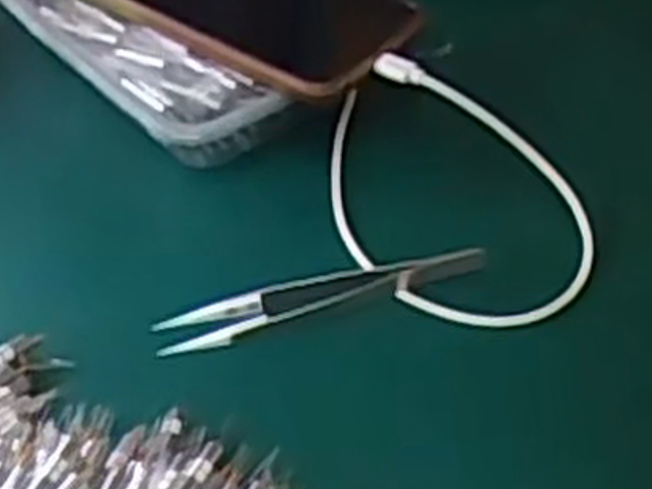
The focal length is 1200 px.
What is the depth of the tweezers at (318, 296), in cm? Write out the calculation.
Opposite edges: (158, 348), (480, 248)
Physical size parallel to the image plane ≈ 12.6 cm
Size in the image = √((480 - 158)² + (348 - 248)²) = 337 px
Depth = focal length × physical size / size in the image = 1200 × 12.6 / 337 = 44.9 cm
